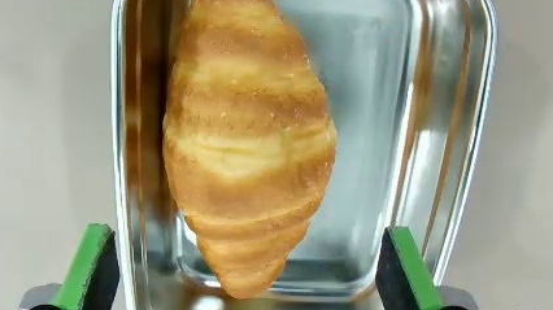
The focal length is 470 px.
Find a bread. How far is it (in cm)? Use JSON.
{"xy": [251, 130], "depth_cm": 16.4}
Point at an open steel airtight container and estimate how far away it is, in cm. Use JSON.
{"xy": [473, 97], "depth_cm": 15.1}
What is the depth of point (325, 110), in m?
0.178
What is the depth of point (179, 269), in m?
0.230
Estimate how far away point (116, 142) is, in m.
0.160
